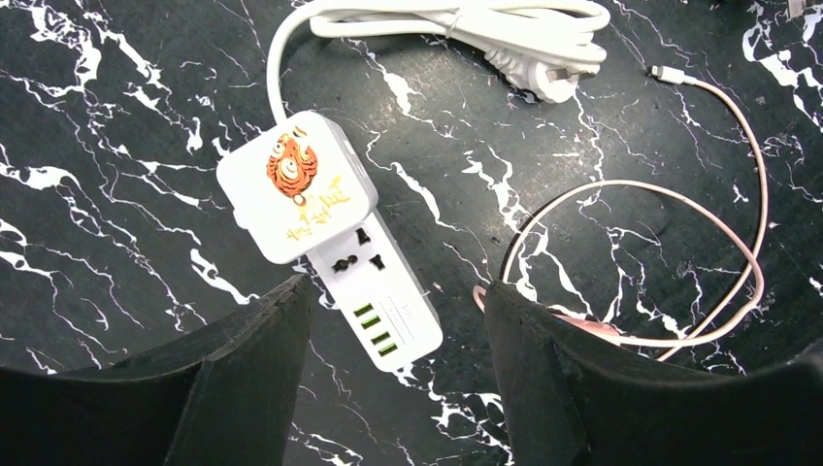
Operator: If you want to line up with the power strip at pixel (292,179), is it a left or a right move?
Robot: I'm going with left.
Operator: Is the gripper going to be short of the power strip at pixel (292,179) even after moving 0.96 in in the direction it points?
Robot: yes
